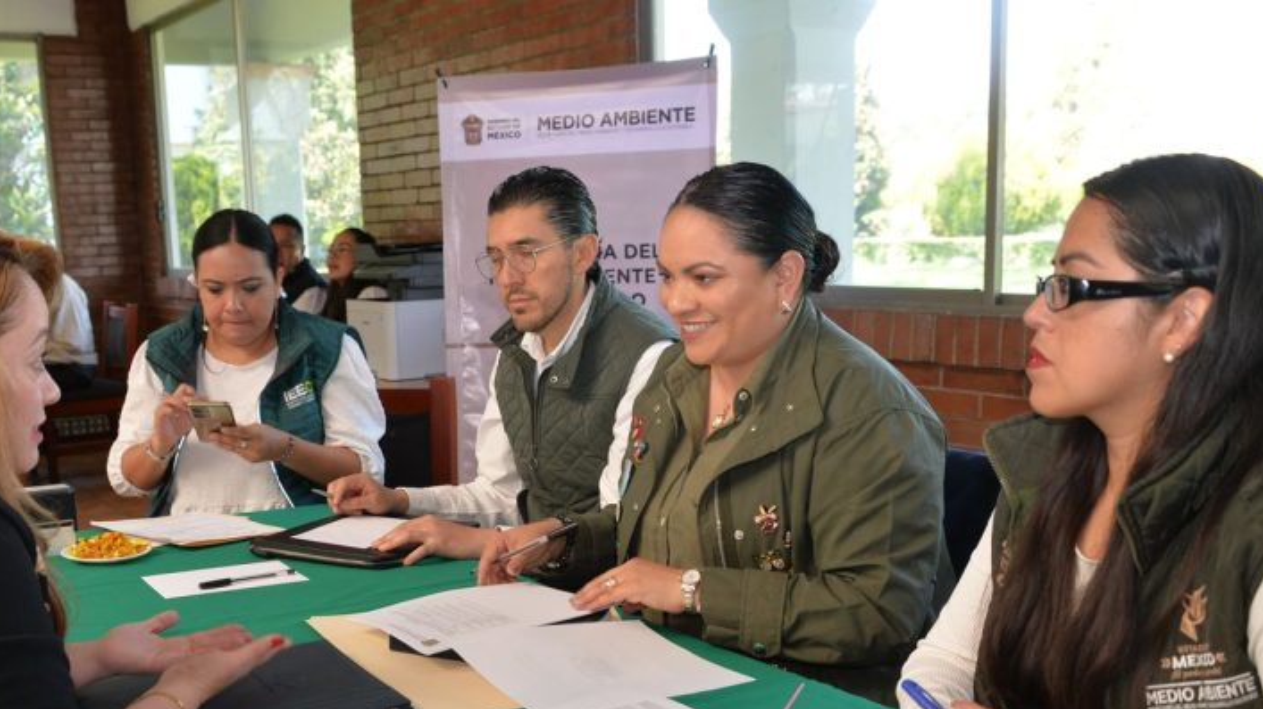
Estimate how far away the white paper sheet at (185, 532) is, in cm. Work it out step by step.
Opposite edges: (92, 523), (280, 529)
Actual span ≈ 38.3 cm
Span in pixels = √((280 − 92)² + (529 − 523)²) = 188 px
Focal length ≈ 1270 px
Distance from the camera = focal length × actual span / span in pixels = 1270 × 38.3 / 188 = 258.7 cm
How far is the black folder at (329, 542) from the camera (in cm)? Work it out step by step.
Opposite edges: (251, 543), (408, 552)
Actual span ≈ 28.5 cm
Span in pixels = √((408 − 251)² + (552 − 543)²) = 157 px
Distance from the camera = focal length × actual span / span in pixels = 1270 × 28.5 / 157 = 230.5 cm
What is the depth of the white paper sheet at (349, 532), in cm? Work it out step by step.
Opposite edges: (294, 537), (404, 521)
Actual span ≈ 21.6 cm
Span in pixels = √((404 − 294)² + (537 − 521)²) = 111 px
Distance from the camera = focal length × actual span / span in pixels = 1270 × 21.6 / 111 = 247.1 cm
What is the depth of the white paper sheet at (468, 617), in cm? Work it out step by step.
Opposite edges: (358, 619), (588, 615)
Actual span ≈ 33.2 cm
Span in pixels = √((588 − 358)² + (619 − 615)²) = 230 px
Distance from the camera = focal length × actual span / span in pixels = 1270 × 33.2 / 230 = 183.3 cm
